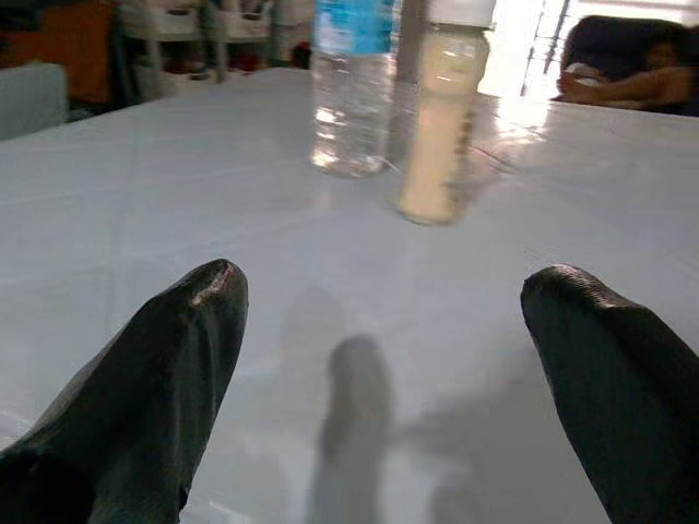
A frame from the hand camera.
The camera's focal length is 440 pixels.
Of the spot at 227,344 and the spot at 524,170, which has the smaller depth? the spot at 227,344
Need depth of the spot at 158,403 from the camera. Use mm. 61 mm
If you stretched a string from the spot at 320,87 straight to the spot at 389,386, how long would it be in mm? 253 mm
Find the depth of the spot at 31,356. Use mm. 172 mm
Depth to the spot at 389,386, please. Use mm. 172 mm
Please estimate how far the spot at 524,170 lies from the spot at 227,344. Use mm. 378 mm
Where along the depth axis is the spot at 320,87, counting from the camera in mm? 343 mm
